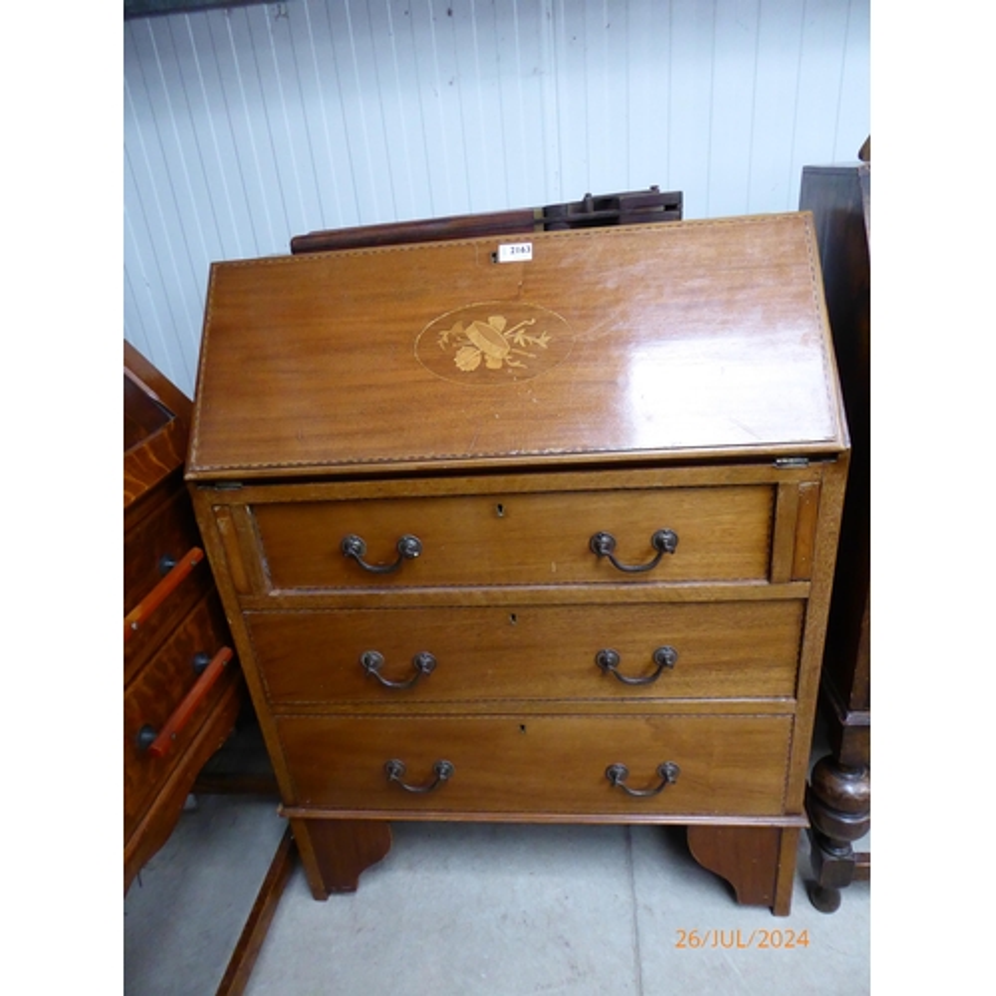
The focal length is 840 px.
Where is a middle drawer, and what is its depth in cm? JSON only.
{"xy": [528, 652], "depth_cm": 105.9}
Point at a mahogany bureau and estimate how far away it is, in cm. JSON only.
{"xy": [528, 530], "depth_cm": 97.7}
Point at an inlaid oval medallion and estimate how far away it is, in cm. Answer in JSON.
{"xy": [495, 343], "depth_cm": 98.2}
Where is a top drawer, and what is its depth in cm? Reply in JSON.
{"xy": [520, 536], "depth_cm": 98.1}
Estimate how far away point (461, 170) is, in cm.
138.6
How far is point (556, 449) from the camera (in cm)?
92.3
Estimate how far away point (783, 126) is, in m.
1.319
